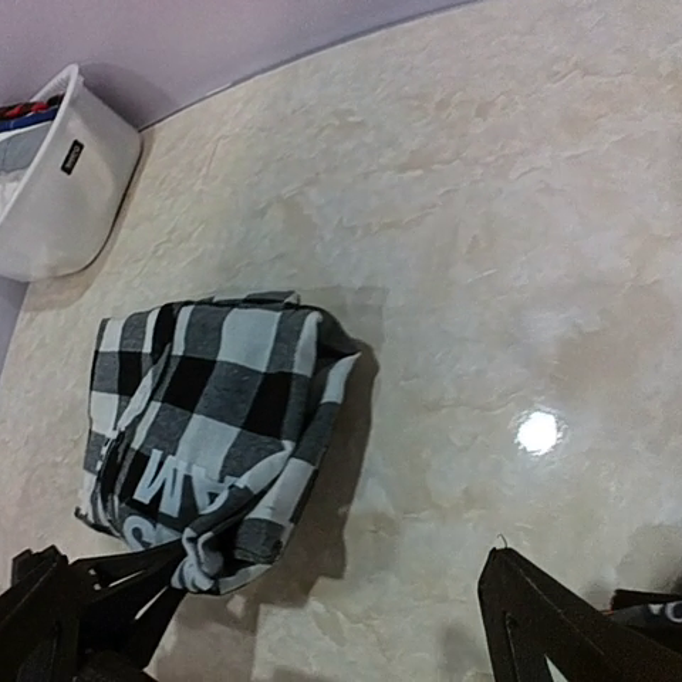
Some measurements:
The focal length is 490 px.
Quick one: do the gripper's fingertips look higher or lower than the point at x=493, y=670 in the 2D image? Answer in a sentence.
In the 2D image, the gripper's fingertips appear higher than the point at x=493, y=670.

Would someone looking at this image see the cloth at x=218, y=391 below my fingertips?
No.

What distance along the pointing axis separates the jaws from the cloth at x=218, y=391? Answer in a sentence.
To be level with the cloth at x=218, y=391, the gripper must still advance 19.7 cm.

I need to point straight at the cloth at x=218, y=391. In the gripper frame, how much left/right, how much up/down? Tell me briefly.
You'd move 3.6 cm to the left and 6.8 cm down.

